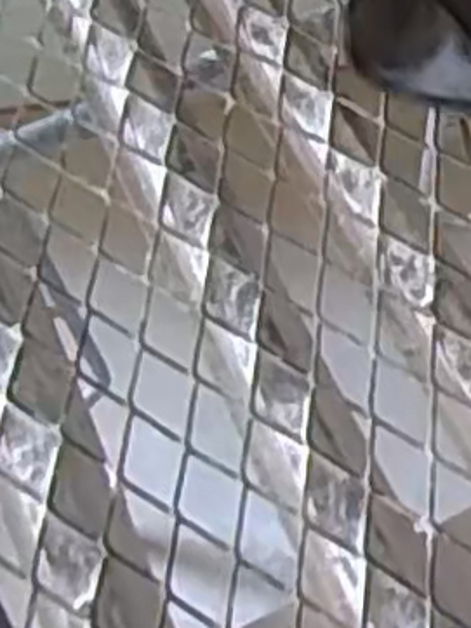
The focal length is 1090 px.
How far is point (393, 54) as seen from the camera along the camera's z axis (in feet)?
1.719

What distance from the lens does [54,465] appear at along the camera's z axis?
462 mm

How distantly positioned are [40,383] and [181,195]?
107 mm

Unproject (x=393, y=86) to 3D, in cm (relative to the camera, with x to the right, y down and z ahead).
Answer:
(7.7, -11.0, 51.8)

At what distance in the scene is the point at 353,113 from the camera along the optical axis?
523 mm

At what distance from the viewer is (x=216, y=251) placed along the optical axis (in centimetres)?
49.7

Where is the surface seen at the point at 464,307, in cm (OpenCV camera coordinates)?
(10.1, -0.3, 47.9)

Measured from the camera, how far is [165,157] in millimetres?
521

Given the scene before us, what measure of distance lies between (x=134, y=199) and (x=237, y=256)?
0.072 metres

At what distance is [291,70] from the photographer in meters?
0.533

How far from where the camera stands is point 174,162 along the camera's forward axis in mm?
519

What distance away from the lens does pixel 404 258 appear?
0.490 meters

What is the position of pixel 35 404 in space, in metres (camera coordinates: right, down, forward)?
(-0.084, 0.037, 0.475)

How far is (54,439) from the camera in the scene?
0.465 metres
